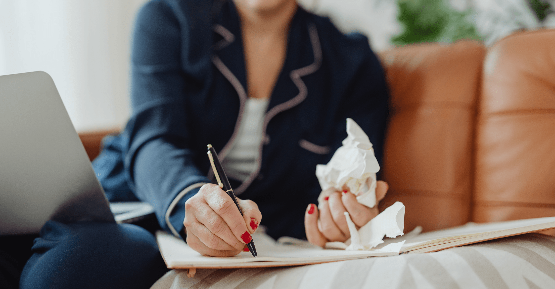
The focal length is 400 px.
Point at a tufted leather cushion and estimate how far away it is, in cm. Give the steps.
Location: (431, 132)
Edges: (428, 229), (436, 44)
Size in pixels = sqrt((436 - 428)^2 + (229 - 44)^2) = 185 px
True size ≈ 34.9 cm
Distance from the camera = focal length * true size / size in pixels = 400 * 34.9 / 185 = 75.5 cm
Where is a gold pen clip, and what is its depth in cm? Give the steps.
Location: (215, 170)
Edges: (208, 150), (221, 188)
Size in pixels = sqrt((221 - 208)^2 + (188 - 150)^2) = 40 px
True size ≈ 4.5 cm
Distance from the camera = focal length * true size / size in pixels = 400 * 4.5 / 40 = 45.0 cm
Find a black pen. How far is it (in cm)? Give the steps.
Location: (226, 185)
Edges: (208, 145), (256, 255)
Size in pixels = sqrt((256 - 208)^2 + (255 - 145)^2) = 120 px
True size ≈ 13.4 cm
Distance from the camera = focal length * true size / size in pixels = 400 * 13.4 / 120 = 44.7 cm
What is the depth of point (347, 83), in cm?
75.0
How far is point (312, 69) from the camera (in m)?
0.764
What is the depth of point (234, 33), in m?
0.764
